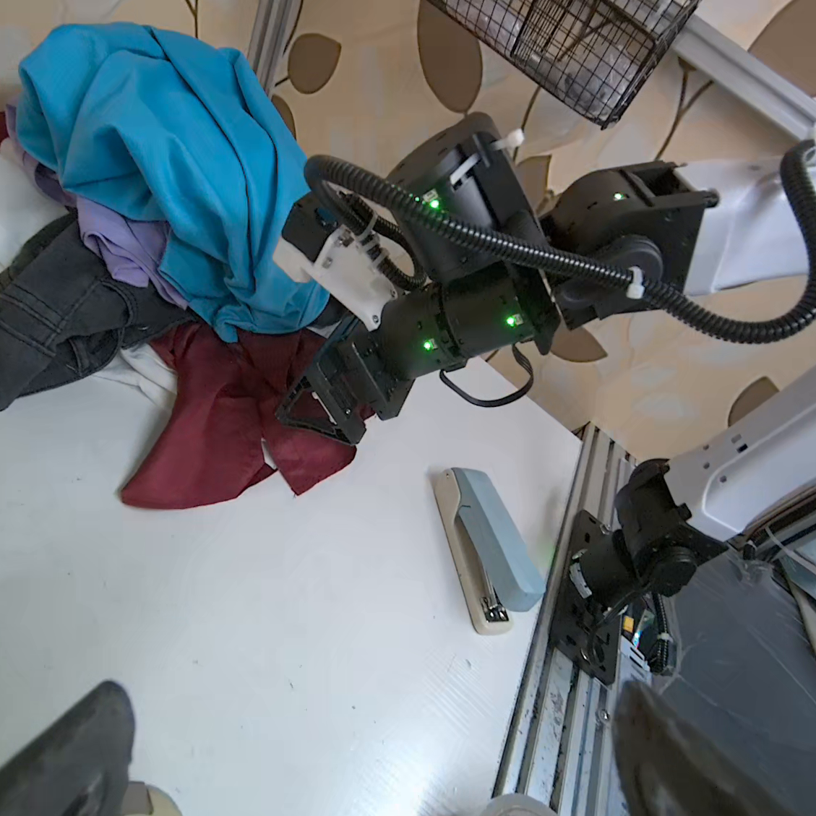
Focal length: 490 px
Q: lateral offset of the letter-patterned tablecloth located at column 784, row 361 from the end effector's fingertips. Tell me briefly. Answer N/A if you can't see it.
N/A
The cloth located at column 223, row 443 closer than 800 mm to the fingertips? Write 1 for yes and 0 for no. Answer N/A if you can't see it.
1
